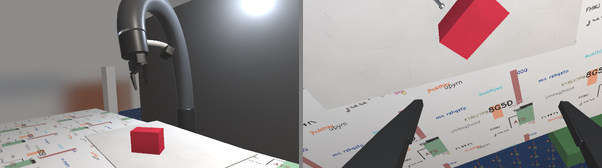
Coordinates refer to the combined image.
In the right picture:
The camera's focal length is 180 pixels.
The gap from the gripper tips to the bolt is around 16.0cm.
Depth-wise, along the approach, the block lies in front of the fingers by 10.7cm.
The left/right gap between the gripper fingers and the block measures 1.5cm left.
